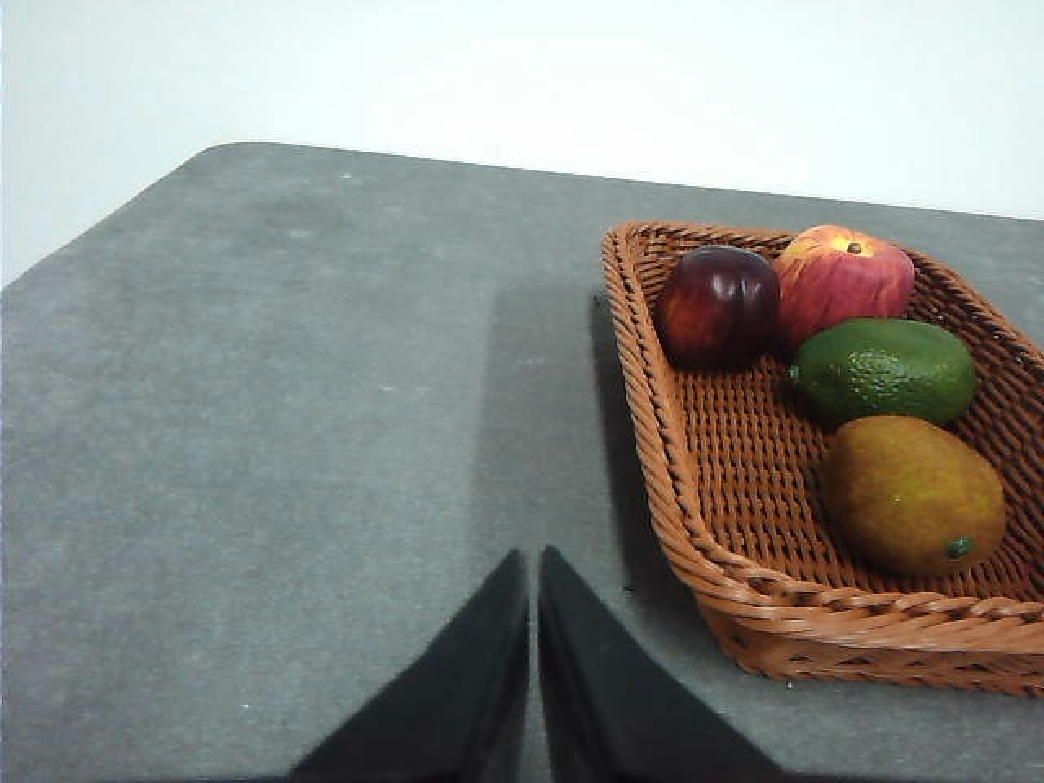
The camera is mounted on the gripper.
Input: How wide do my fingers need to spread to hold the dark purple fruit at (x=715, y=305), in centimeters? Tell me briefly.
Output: roughly 6.0 centimetres
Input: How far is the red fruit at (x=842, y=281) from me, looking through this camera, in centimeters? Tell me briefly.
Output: That's 36.6 centimetres.
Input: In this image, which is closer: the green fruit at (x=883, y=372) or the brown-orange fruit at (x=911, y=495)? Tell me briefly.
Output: Pretty sure it's the brown-orange fruit.
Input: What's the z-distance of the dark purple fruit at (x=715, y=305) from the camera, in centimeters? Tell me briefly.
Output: It's about 36.6 centimetres away.
